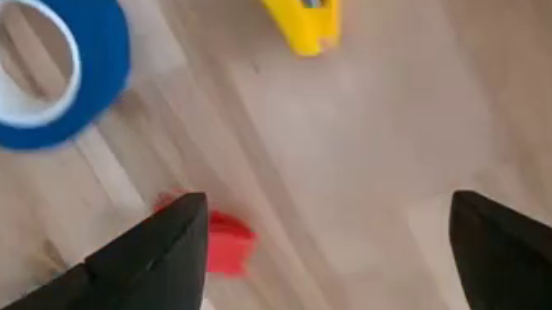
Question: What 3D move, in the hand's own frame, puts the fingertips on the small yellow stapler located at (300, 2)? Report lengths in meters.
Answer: 0.005 meters left, 0.031 meters up and 0.076 meters forward.

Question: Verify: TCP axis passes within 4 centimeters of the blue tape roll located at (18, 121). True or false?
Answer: False.

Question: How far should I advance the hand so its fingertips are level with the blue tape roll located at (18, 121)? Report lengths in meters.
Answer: 0.068 meters.

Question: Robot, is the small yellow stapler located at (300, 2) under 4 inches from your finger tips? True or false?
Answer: True.

